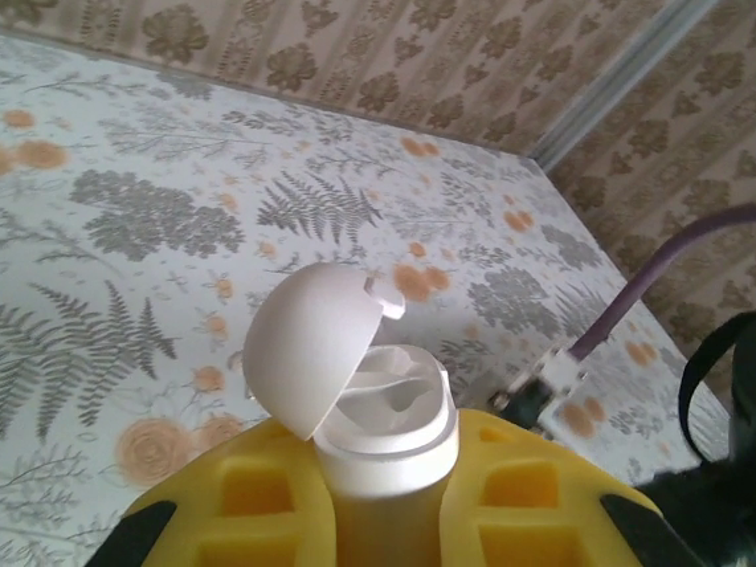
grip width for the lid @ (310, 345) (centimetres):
1.6
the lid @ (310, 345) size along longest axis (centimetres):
2.4
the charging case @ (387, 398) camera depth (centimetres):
7.6
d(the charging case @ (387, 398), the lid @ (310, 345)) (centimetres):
1.5
